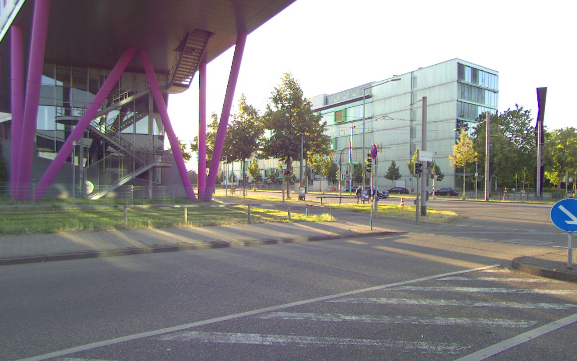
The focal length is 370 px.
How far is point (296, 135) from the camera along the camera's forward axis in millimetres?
39322

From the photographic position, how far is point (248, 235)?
11.1m

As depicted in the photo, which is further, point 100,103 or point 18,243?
point 100,103

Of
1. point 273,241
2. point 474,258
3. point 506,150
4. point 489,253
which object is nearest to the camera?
point 474,258

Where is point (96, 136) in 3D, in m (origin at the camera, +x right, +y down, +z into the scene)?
(-17.88, -3.87, 33.23)

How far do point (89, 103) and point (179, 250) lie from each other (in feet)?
77.1

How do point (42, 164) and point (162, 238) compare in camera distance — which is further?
point (42, 164)

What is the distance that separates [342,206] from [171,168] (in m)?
20.3

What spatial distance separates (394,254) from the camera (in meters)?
8.71

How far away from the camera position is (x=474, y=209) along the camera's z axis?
24.0 metres

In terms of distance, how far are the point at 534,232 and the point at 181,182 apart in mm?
30143

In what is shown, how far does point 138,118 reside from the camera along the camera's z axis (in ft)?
134

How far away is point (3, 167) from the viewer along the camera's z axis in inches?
1133

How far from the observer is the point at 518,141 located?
70.1 m

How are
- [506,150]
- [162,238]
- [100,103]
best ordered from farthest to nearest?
[506,150] → [100,103] → [162,238]

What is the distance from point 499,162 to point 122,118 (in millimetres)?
56187

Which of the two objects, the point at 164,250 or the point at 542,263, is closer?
the point at 542,263

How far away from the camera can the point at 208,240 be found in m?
9.92

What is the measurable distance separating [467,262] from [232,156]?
41752 millimetres

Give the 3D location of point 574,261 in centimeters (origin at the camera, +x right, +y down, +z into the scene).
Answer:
(536, 146, 721)

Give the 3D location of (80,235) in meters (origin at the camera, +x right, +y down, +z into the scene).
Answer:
(-5.74, 1.47, 9.76)

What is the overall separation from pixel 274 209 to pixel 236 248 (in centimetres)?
1283

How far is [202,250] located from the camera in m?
8.95
